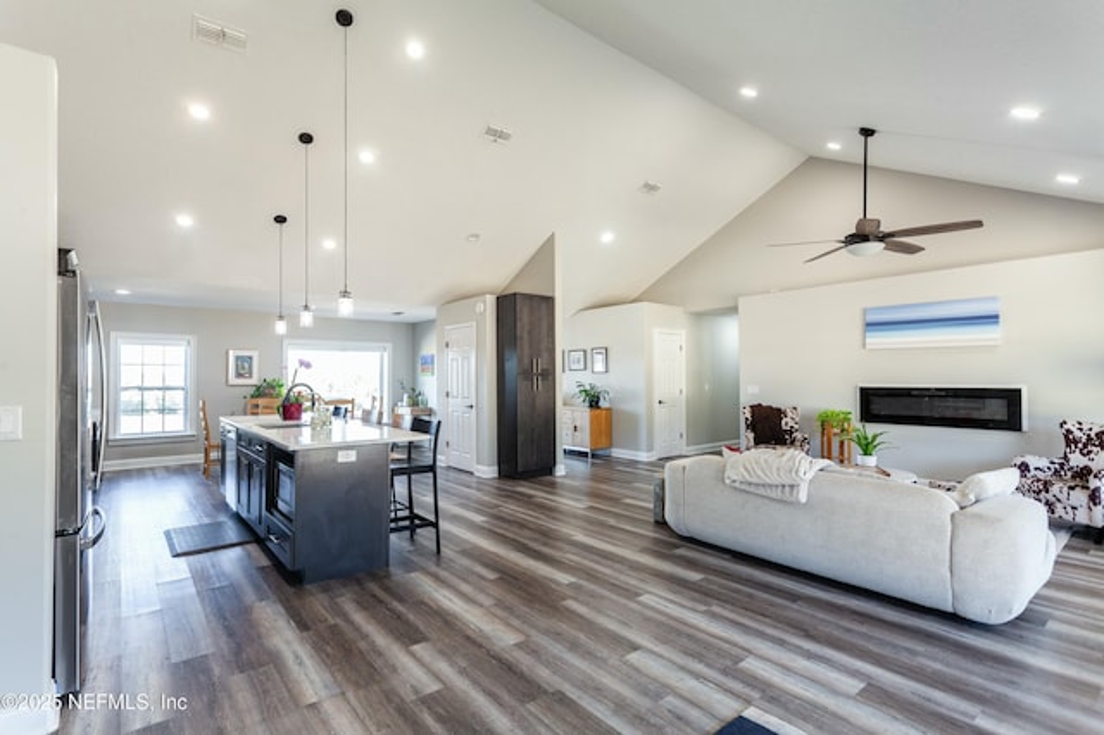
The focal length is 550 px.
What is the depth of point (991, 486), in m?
3.025
